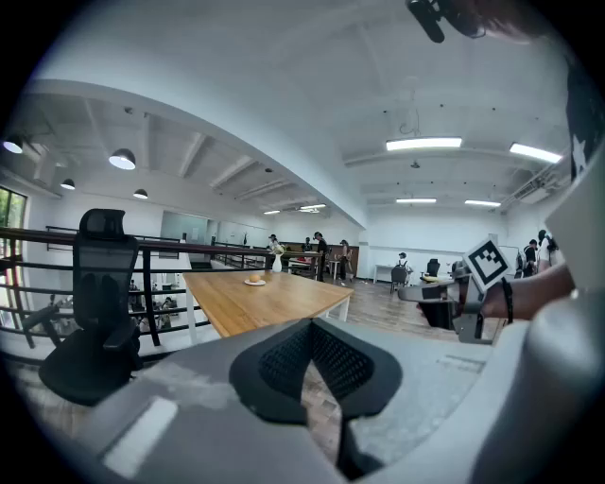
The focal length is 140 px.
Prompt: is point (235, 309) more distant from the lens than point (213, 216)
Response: No.

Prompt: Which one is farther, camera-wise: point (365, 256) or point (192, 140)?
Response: point (365, 256)

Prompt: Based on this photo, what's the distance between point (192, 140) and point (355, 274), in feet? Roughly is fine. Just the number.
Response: 23

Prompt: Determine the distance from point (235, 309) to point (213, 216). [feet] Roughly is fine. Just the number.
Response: 22

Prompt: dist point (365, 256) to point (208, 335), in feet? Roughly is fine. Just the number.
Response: 17

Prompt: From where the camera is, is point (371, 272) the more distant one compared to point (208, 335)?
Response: Yes.

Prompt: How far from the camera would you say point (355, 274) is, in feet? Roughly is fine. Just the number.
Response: 18

